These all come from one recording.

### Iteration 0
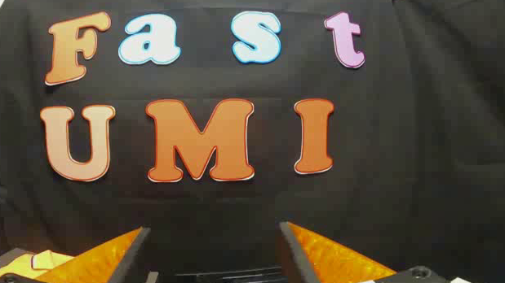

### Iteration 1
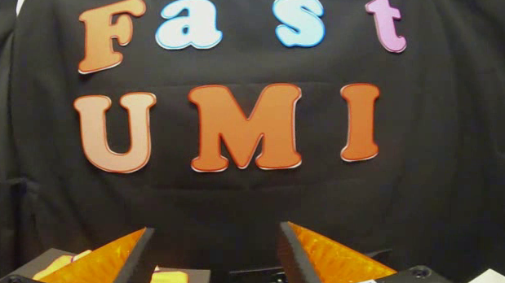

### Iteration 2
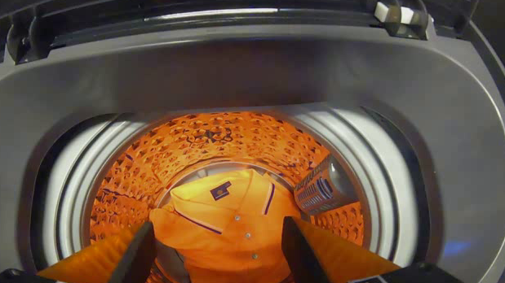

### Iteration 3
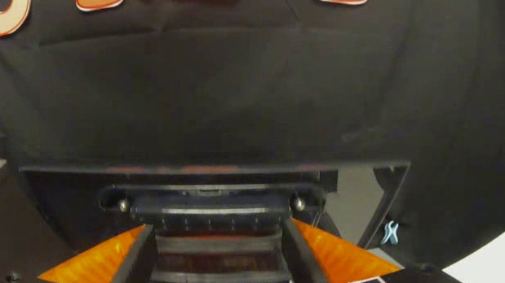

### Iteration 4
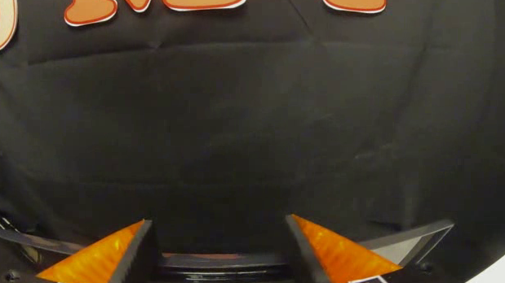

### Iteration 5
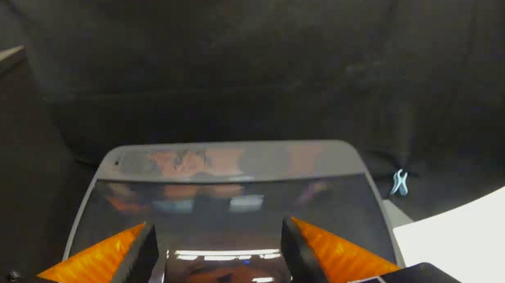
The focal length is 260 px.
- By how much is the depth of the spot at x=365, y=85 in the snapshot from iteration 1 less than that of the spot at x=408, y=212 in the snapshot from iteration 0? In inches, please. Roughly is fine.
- 9 inches
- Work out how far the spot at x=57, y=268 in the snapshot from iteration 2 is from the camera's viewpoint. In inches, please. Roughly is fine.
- 3 inches
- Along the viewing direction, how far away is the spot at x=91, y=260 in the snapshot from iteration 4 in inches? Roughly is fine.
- 4 inches
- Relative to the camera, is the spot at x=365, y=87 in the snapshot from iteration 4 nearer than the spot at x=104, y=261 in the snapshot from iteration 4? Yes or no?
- no
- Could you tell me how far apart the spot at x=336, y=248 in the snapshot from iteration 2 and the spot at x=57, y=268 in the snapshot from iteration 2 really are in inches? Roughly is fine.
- 5 inches
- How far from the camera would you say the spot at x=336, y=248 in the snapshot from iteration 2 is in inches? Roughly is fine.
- 5 inches
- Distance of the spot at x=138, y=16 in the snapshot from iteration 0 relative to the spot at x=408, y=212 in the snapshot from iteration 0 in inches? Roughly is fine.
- 64 inches
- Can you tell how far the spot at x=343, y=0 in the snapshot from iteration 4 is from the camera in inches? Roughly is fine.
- 18 inches
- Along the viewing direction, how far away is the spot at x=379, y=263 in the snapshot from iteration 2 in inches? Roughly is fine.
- 4 inches
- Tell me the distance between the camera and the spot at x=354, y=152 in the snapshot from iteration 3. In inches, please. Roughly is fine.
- 31 inches
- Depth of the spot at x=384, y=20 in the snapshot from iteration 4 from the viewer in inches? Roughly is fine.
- 19 inches
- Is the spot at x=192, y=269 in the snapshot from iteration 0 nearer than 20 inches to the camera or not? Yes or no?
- no
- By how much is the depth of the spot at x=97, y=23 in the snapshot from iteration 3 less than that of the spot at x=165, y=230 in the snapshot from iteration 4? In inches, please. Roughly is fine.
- 11 inches
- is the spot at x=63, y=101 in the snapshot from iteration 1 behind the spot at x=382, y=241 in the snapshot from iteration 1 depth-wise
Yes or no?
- no
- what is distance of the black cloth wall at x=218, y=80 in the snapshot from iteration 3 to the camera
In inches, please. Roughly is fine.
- 23 inches
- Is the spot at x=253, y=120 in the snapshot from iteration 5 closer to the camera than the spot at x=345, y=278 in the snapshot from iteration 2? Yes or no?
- no
